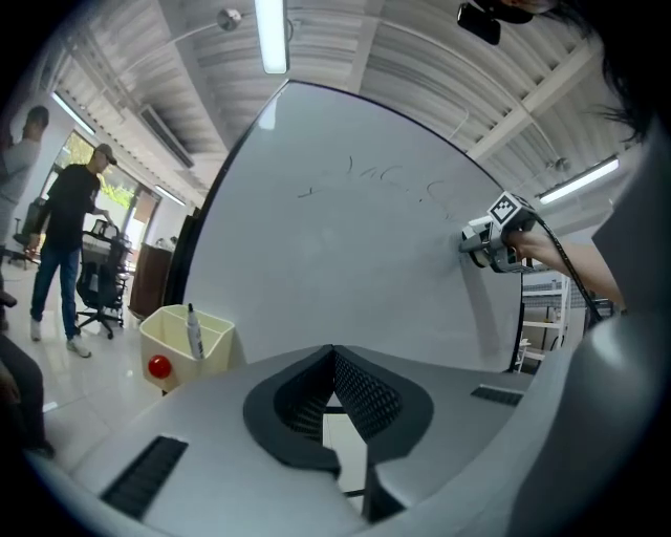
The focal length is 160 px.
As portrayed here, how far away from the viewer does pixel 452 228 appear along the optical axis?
1.255ft

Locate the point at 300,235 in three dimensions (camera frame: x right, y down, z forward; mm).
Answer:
(-61, -56, 287)

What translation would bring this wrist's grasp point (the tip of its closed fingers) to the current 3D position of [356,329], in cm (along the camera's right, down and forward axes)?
(3.7, 6.9, 17.6)

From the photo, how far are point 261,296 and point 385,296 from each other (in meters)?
0.235

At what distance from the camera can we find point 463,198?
42.2 centimetres

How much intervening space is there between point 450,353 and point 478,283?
9.12 inches

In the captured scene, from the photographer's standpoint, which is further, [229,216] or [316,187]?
[316,187]

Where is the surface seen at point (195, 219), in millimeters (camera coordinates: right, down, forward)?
(-267, -89, 243)

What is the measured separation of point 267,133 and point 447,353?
712 millimetres

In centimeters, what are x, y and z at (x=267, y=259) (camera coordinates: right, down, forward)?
(-11.6, -1.1, 26.9)

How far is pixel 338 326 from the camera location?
28.0cm

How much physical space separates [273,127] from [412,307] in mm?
544

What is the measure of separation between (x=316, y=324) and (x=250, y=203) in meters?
0.260

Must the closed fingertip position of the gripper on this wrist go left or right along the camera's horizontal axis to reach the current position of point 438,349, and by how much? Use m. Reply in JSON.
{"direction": "right", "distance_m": 0.253}

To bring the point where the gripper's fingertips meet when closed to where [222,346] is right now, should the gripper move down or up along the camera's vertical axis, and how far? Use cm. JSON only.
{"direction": "down", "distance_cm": 7.1}

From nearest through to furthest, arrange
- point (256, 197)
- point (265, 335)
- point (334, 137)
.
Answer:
point (265, 335) → point (256, 197) → point (334, 137)

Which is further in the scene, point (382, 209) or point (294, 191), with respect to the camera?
point (382, 209)

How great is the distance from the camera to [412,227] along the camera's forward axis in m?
0.347

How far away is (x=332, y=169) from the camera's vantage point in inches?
12.66

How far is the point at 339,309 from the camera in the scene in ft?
0.932

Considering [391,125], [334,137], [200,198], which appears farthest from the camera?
[200,198]

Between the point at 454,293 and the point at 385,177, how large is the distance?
0.346 m

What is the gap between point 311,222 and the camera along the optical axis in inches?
11.61

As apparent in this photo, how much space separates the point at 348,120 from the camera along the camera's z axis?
358 millimetres

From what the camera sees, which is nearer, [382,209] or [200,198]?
[382,209]

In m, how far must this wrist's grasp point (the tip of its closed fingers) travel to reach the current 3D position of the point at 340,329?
0.182

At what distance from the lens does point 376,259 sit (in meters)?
0.314
